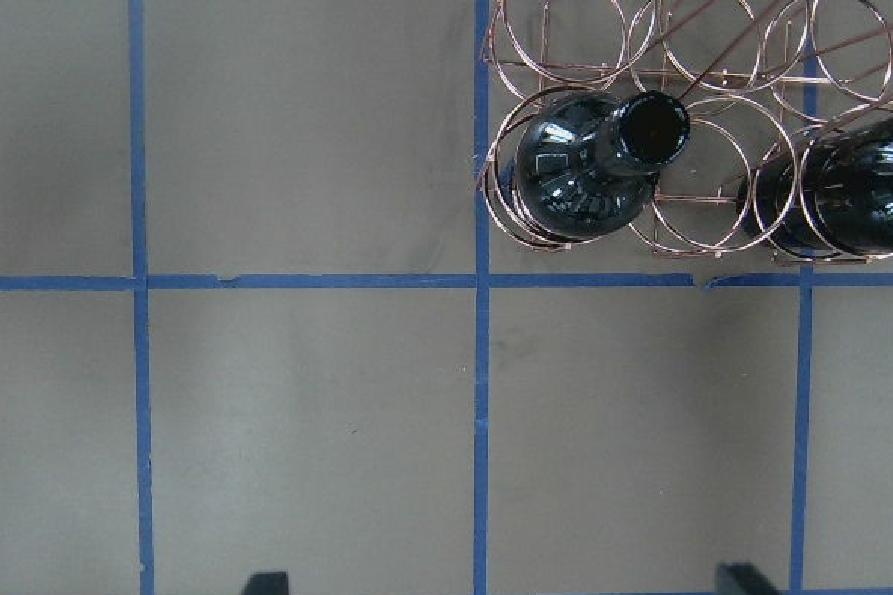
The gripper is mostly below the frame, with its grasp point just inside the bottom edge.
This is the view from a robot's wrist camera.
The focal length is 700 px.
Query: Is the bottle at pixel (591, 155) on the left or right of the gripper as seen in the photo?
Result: right
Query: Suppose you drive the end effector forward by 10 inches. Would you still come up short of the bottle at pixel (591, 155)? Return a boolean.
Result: false
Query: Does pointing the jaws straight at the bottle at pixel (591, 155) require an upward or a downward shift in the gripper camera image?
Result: up
